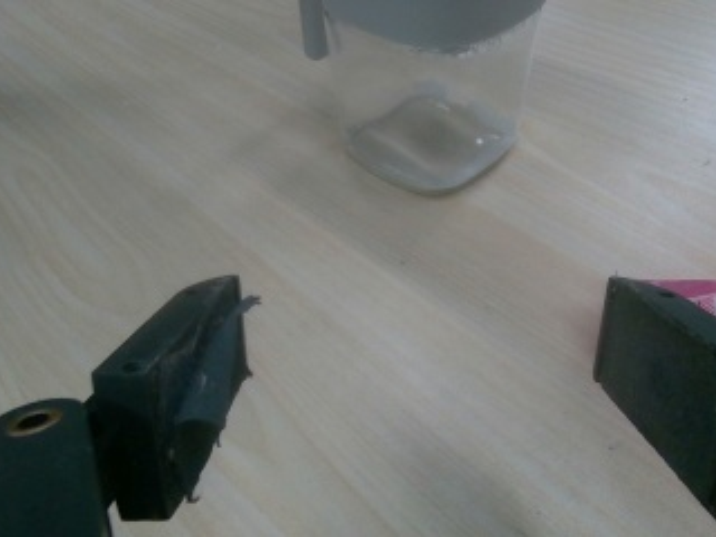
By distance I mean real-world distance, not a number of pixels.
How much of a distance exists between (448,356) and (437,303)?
0.023 meters

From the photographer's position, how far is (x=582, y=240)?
0.193 metres

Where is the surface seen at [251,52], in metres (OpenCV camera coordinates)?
(-0.069, -0.141, 0.319)

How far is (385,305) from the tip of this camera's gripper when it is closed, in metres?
0.071

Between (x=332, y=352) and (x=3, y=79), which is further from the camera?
(x=3, y=79)

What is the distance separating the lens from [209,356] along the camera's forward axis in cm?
8.2

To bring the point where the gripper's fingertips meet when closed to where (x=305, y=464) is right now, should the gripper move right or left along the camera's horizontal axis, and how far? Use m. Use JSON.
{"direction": "left", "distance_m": 0.029}

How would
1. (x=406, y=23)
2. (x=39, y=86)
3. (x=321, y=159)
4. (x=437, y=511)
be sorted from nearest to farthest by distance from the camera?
(x=437, y=511), (x=406, y=23), (x=321, y=159), (x=39, y=86)

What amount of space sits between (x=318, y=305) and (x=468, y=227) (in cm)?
7.1

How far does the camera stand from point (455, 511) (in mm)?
135

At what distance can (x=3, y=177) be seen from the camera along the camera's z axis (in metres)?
0.255

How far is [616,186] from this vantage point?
0.211 m

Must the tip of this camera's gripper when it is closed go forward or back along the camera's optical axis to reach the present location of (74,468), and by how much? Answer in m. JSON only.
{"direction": "back", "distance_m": 0.057}

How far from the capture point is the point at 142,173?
247mm

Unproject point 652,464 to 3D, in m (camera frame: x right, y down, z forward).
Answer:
(0.086, 0.057, 0.138)

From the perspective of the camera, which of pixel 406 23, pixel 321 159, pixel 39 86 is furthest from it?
pixel 39 86

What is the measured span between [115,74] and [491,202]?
256 mm

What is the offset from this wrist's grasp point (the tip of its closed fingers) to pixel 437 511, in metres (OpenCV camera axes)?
(0.009, 0.062, 0.024)

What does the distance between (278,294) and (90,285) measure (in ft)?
0.262

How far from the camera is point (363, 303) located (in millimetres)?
184

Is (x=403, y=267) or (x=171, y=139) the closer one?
(x=403, y=267)

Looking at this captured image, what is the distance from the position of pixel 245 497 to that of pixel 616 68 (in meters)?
0.288

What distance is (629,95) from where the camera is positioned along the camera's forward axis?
25.4 centimetres

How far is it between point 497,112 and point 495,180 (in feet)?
0.099

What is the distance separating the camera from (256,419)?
0.159m

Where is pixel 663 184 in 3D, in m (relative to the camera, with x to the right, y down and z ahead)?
(0.135, -0.037, 0.209)

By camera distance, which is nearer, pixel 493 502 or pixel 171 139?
pixel 493 502
